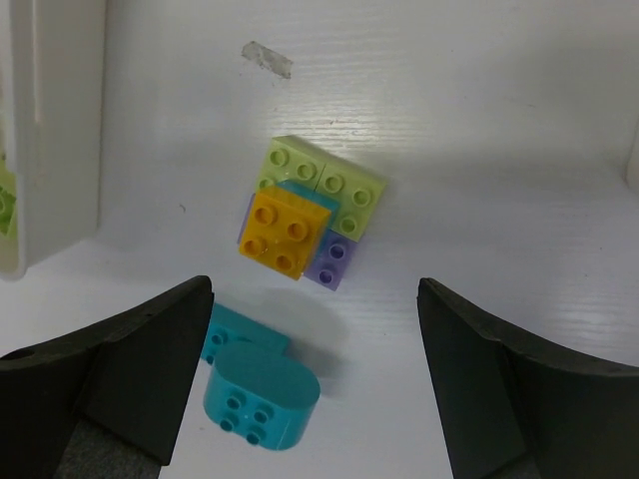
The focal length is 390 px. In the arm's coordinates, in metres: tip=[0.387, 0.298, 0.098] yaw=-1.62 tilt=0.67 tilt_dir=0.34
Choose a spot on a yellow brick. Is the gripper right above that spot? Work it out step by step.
Yellow brick: pixel (287, 233)
Where the gripper would land: (352, 244)
Offset right in the image ≈ -0.019 m
Offset up in the image ≈ 0.014 m
Image right, in the arm's axes = (cos(yaw), sin(yaw)) = (cos(-1.62), sin(-1.62)) = (-0.049, -0.999)
Image up, in the arm's axes = (-sin(yaw), cos(yaw)) = (0.999, -0.049)
Move = offset right × image right + offset up × image up = -0.019 × (-0.049, -0.999) + 0.014 × (0.999, -0.049) = (0.015, 0.018) m
Target = tip + move = (0.387, 0.298) + (0.015, 0.018) = (0.402, 0.316) m
Length of the move = √(0.015² + 0.018²) = 0.023 m
Lined up (within 0.02 m)? 0.023 ≥ 0.02, so no
